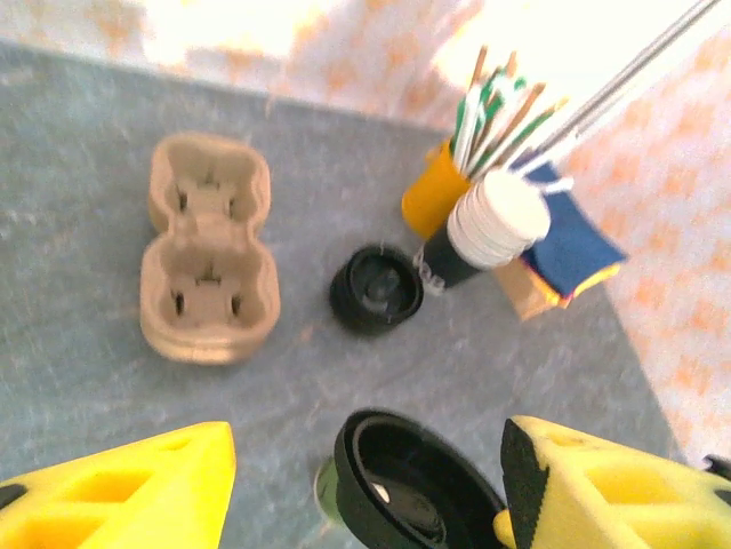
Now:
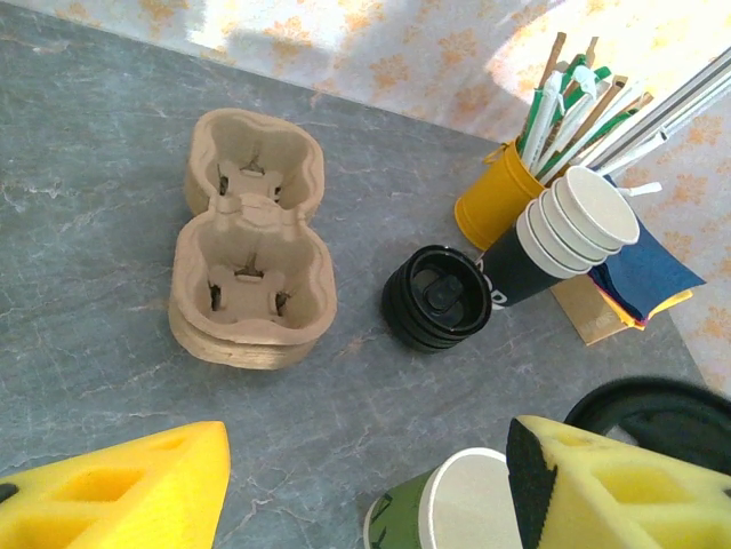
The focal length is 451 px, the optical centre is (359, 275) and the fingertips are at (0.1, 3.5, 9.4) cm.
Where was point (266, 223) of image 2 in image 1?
[219, 239]
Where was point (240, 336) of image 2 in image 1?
[200, 339]
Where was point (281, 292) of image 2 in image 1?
[236, 296]
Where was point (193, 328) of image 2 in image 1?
[160, 335]
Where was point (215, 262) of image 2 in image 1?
[178, 273]
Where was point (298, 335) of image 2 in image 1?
[247, 335]
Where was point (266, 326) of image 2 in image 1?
[222, 329]
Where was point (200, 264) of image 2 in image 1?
[163, 281]
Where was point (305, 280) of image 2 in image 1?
[254, 287]
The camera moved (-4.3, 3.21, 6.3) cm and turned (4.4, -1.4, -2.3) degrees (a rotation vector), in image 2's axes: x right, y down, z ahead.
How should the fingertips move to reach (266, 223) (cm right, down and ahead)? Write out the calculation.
Same point in image 1: (219, 239)
Lens distortion: small
Without the rotation = (219, 239) rotated by (-4.4, 1.4, 2.3) degrees = (232, 269)
Disparity in y = 269 − 223 = 46 px
Pixels from centre = 269 − 275 = -6 px
Depth = (focal length × move down − pixels from centre × move ahead) / disparity = (451 × 3.21 − (-6) × 6.3) / 46 = (1447.71 − (-37.8)) / 46 = 1485.51 / 46 = 32.3 cm
Right of the camera = (x − centre x) × depth / focal length = (266 − 359) × 32.3 / 451 = -6.7 cm
Down from the camera = (y − centre y) × depth / focal length = (223 − 275) × 32.3 / 451 = -3.7 cm
From the fingertips = (right, down, depth) − fingertips = (-6.7, -3.7, 32.3) − (0.1, 3.5, 9.4) = (-6.8, -7.2, 22.9) cm
If I closed now, would that point be between the fingertips? no
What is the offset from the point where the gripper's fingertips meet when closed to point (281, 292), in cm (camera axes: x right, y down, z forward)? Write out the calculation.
Same point in image 1: (236, 296)
Lens distortion: small
Without the rotation = (236, 296) rotated by (-4.4, 1.4, 2.3) degrees = (246, 326)
Disparity in x = 246 − 281 = -35 px
Pixels from centre = 246 − 359 = -113 px
Depth = (focal length × move right − pixels from centre × move ahead) / disparity = (451 × (-4.3) − (-113) × 6.3) / (-35) = (-1939.3 − (-711.9)) / (-35) = -1227.4 / (-35) = 35.1 cm
Right of the camera = (x − centre x) × depth / focal length = (281 − 359) × 35.1 / 451 = -6.1 cm
Down from the camera = (y − centre y) × depth / focal length = (292 − 275) × 35.1 / 451 = 1.3 cm
From the fingertips = (right, down, depth) − fingertips = (-6.1, 1.3, 35.1) − (0.1, 3.5, 9.4) = (-6.2, -2.2, 25.7) cm
If I closed now, would that point be between the fingertips? no
